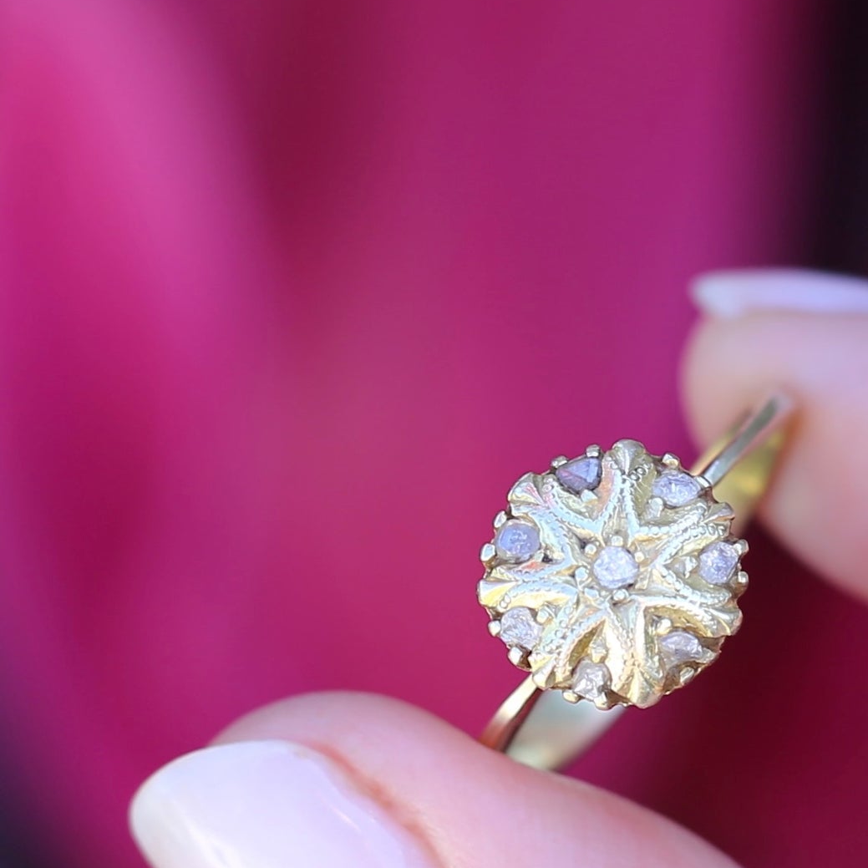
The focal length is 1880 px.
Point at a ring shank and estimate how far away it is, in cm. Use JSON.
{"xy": [585, 723], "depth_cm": 9.0}
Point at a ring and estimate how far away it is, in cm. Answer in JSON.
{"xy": [620, 581], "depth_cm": 7.1}
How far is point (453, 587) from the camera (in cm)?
10.4
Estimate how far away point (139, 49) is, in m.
0.101
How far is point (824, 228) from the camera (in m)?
0.111
